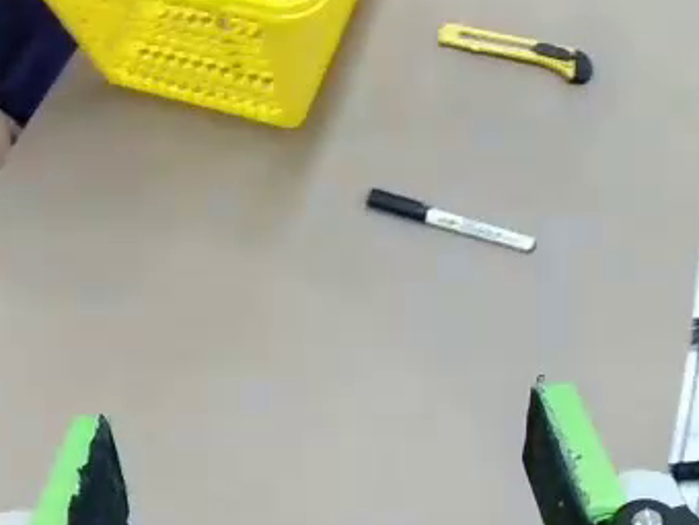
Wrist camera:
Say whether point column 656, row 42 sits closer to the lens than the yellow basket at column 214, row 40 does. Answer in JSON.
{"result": false}
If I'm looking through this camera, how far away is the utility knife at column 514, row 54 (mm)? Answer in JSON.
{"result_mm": 655}
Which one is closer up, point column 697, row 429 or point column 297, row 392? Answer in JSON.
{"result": "point column 297, row 392"}
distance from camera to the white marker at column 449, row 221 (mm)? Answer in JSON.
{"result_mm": 585}
